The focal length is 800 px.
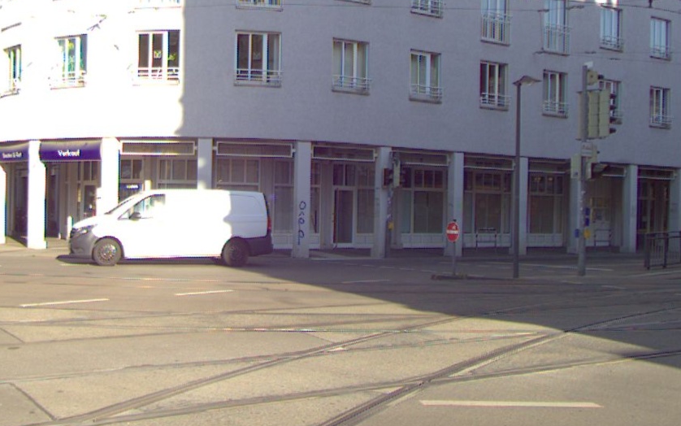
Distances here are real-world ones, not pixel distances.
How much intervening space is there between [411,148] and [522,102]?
167 inches

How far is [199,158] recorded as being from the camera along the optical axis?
77.6ft

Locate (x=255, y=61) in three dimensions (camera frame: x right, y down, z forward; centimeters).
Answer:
(-261, -441, 2406)

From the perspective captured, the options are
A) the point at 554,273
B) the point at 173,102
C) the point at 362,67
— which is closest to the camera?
the point at 554,273

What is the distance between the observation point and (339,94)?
25207 millimetres

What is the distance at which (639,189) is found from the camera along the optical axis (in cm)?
4090

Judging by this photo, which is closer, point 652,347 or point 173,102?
point 652,347

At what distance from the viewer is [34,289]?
8.26m

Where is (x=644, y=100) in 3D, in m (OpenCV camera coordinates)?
(12.24, -4.48, 35.38)

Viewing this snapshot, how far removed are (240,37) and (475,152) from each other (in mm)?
9694

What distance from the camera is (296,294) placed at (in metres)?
9.73

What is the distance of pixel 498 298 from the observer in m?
10.8

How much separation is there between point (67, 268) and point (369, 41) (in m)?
17.3

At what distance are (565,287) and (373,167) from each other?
1392 centimetres

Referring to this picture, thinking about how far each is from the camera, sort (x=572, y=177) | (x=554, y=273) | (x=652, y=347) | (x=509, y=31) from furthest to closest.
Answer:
(x=572, y=177), (x=509, y=31), (x=554, y=273), (x=652, y=347)

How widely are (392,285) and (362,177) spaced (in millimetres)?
19184

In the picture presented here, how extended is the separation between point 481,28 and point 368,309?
22046 mm

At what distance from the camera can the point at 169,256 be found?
14.0m

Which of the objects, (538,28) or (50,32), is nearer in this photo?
(50,32)

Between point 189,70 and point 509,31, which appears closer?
point 189,70

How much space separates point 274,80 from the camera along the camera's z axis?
24159mm

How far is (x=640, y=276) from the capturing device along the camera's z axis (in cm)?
1608

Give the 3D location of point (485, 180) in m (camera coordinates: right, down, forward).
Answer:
(5.74, -1.32, 34.15)
